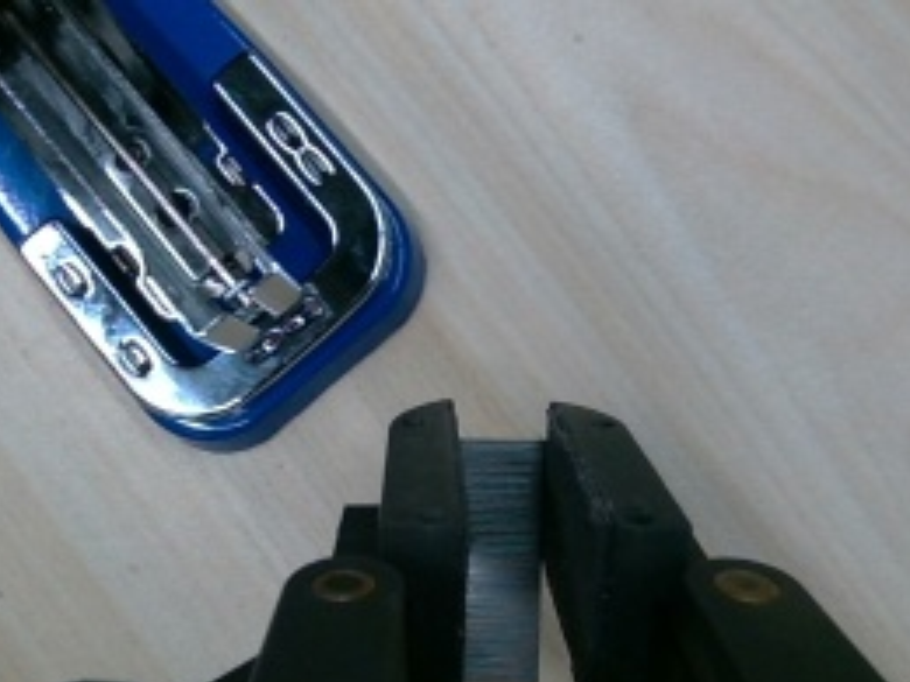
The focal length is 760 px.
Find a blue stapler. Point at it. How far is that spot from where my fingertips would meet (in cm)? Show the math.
Where the fingertips would meet: at (496, 463), depth: about 11.2 cm
Blue stapler: at (204, 225), depth: about 12.8 cm
Ahead = object depth - fingertip depth = 12.8 - 11.2 = 1.6 cm
Right of the fingertips: about -4.8 cm
Down from the fingertips: about -3.9 cm
Straight-line distance = sqrt(ahead^2 + right^2 + down^2) = sqrt(1.6^2 + (-4.8)^2 + (-3.9)^2) = 6.4 cm
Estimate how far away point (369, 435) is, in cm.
14.2
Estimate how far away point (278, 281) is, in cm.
12.7
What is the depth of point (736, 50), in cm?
14.1
